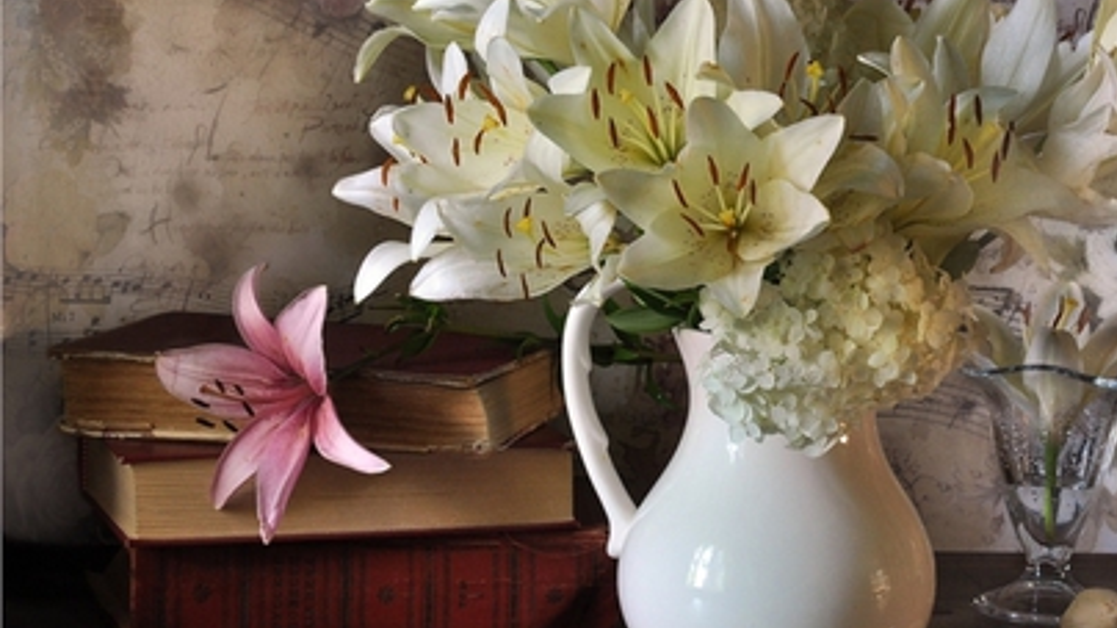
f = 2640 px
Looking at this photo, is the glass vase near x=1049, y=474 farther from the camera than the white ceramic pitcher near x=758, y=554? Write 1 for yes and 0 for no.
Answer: 1
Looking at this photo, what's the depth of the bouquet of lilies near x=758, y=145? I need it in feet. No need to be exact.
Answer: Around 4 ft.
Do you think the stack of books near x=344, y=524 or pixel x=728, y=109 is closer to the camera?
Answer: Pixel x=728, y=109.
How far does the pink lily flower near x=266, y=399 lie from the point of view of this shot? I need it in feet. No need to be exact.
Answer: Around 4 ft.
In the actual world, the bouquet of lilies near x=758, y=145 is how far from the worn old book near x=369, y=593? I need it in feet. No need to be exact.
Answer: Around 1 ft.
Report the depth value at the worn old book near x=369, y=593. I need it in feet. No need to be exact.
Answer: Around 4 ft.
